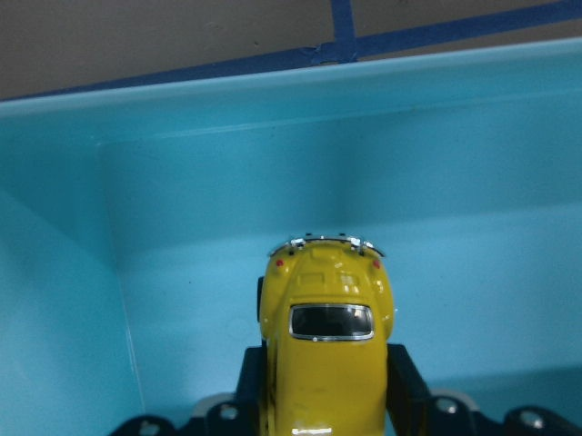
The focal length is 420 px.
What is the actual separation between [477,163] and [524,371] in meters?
0.127

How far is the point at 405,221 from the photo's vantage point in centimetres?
23.2

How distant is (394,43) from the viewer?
21.9 centimetres

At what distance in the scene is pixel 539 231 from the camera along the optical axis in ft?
0.764

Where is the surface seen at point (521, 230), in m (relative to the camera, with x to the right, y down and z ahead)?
(0.126, 0.007, 0.233)

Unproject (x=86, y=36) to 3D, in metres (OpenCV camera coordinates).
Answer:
(-0.108, -0.095, 0.220)

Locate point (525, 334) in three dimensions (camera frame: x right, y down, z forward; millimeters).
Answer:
(134, 68, 244)

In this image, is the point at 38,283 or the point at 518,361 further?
the point at 518,361

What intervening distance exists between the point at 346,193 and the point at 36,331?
157mm

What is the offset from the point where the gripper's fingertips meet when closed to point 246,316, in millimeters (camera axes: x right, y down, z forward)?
(-38, -1, 83)

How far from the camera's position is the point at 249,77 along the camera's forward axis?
12.6 cm

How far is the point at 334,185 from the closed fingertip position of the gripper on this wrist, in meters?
0.102

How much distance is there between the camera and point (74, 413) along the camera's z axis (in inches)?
7.46

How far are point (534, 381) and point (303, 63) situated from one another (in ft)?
0.742

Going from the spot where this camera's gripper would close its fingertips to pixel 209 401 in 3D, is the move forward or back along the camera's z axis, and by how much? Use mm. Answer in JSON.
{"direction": "back", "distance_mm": 43}

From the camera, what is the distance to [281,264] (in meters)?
0.143

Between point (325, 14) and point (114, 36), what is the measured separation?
0.110 metres

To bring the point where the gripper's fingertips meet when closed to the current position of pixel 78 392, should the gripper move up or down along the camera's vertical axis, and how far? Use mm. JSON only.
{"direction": "down", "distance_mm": 23}

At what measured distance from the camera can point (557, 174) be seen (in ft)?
0.745

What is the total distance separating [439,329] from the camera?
0.244 meters

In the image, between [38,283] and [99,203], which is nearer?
[38,283]

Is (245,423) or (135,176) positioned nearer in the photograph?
(245,423)

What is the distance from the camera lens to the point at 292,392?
0.128 m

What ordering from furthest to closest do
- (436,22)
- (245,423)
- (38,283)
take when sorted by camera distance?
(436,22) → (38,283) → (245,423)

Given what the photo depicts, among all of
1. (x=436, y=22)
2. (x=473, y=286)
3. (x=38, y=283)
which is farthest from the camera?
(x=473, y=286)

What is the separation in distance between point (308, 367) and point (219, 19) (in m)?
0.178
